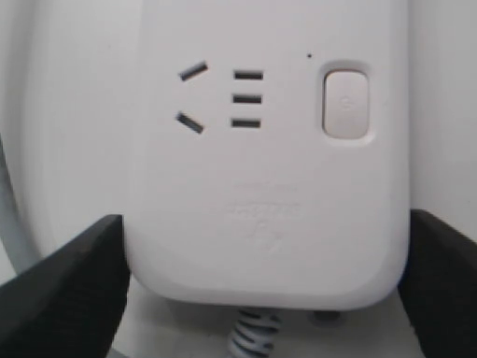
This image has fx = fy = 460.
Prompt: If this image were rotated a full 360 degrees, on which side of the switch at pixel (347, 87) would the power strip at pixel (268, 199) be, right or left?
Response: left

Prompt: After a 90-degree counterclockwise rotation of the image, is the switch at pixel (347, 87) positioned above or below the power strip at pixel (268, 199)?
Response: above

